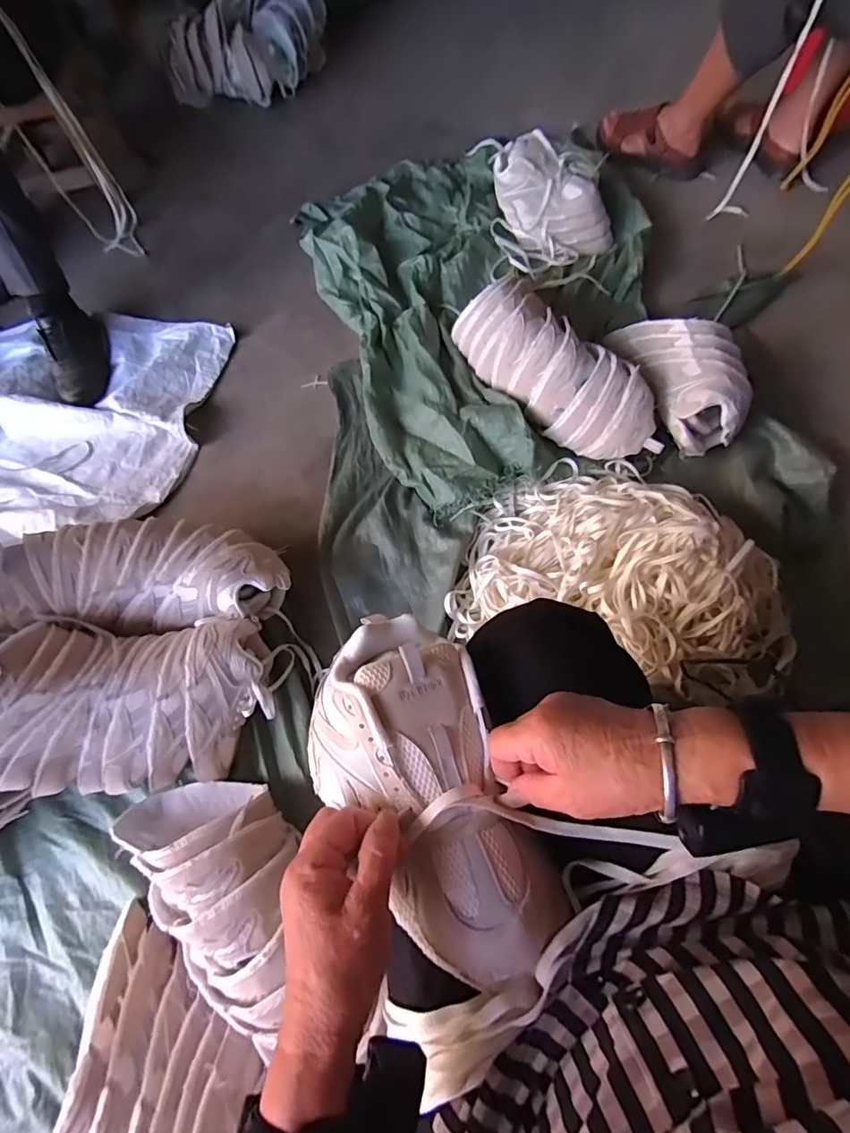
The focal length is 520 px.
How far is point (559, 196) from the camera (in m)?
1.038
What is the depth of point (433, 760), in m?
0.330
